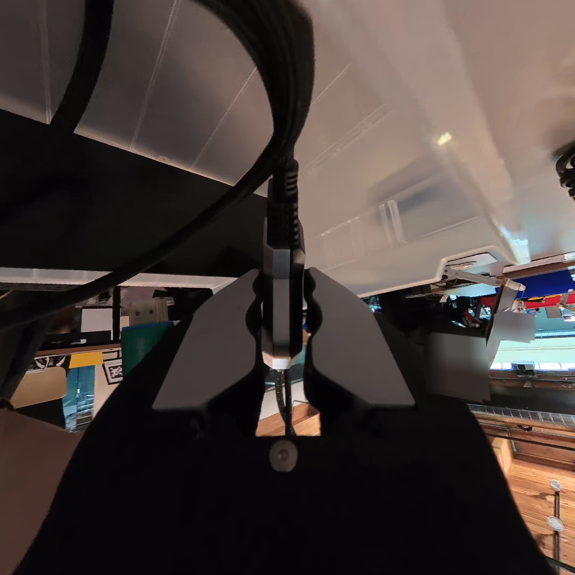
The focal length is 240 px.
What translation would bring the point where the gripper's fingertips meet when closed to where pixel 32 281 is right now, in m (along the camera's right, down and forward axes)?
(-0.215, 0.002, 0.060)

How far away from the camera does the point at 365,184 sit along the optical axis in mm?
198

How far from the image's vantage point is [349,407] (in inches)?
2.56

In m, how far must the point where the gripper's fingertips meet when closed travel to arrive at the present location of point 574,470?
6.387

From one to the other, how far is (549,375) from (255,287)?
6.818 m

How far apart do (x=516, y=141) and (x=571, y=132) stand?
4.0cm

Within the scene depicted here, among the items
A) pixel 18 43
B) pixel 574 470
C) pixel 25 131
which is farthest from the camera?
pixel 574 470

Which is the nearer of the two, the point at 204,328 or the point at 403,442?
the point at 403,442

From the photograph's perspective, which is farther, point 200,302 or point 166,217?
point 200,302

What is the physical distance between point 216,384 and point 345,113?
0.156m

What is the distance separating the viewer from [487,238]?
0.114 m

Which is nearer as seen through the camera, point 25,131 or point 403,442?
point 403,442

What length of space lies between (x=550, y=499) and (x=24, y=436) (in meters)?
5.581

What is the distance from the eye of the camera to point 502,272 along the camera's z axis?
1.113 metres

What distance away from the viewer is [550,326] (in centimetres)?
469.6

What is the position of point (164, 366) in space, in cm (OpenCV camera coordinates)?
(-3.8, 2.4, 7.4)

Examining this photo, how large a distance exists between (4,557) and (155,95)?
465 millimetres

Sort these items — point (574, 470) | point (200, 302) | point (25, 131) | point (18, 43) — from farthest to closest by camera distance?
1. point (574, 470)
2. point (200, 302)
3. point (25, 131)
4. point (18, 43)

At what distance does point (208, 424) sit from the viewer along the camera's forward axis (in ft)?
0.199

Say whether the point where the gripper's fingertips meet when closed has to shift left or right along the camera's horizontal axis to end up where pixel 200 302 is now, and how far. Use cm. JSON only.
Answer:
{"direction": "left", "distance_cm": 34.9}

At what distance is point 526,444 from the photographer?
169.14 inches

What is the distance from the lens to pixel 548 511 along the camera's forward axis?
308.5 cm

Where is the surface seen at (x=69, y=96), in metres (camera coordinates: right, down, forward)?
(-0.096, -0.084, 0.106)

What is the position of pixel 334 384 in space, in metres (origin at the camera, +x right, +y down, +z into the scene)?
(0.013, 0.028, 0.068)

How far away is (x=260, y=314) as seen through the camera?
4.15 inches

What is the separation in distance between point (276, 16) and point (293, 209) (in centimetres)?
5.7

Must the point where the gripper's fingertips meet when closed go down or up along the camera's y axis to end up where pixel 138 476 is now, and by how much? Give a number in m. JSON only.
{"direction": "down", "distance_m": 0.044}
